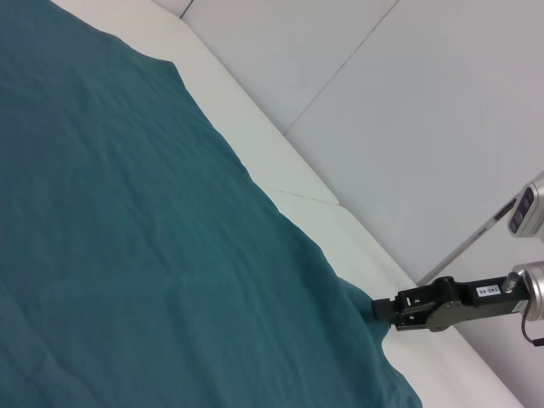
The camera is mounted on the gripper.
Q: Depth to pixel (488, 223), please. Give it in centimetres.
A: 77.1 centimeters
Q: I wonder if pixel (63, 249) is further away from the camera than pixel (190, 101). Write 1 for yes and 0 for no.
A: 0
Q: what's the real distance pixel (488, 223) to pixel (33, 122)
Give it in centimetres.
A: 63.3 centimeters
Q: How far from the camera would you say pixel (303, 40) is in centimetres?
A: 93.6 centimeters
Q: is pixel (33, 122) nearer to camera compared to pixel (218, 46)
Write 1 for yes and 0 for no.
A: 1
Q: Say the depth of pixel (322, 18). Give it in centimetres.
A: 91.8 centimeters
